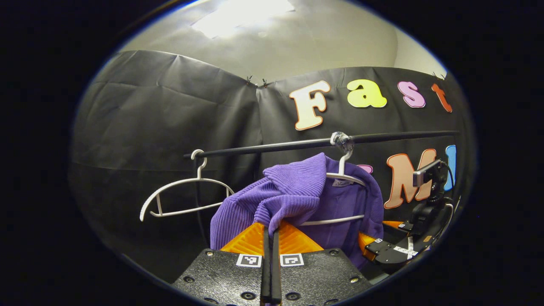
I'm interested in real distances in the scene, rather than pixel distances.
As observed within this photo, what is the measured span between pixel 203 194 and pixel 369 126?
0.840 metres

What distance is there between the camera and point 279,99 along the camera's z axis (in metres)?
0.849

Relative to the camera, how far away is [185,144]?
17.79 inches

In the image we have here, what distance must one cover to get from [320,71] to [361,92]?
1.156 ft

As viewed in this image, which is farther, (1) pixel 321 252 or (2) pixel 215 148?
(2) pixel 215 148

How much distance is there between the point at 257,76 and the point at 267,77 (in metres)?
0.089

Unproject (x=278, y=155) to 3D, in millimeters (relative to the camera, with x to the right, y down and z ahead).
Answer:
(41, -3, 784)

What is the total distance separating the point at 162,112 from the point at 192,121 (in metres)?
0.150

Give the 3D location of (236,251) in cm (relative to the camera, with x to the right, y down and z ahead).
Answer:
(-2.4, 7.6, 7.1)

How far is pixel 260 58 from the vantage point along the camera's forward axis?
135.9 centimetres

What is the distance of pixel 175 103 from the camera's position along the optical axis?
415 mm

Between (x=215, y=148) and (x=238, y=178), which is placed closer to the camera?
(x=215, y=148)

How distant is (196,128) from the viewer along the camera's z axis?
0.501 meters

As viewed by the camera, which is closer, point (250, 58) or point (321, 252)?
point (321, 252)

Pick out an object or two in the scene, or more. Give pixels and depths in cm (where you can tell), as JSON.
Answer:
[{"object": "empty white hanger", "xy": [182, 195]}, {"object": "black rail", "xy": [297, 145], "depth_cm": 25.8}, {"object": "purple sweater", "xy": [297, 199]}]

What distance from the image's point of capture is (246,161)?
2.428ft

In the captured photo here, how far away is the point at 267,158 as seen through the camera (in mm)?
811

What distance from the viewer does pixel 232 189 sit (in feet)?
2.125
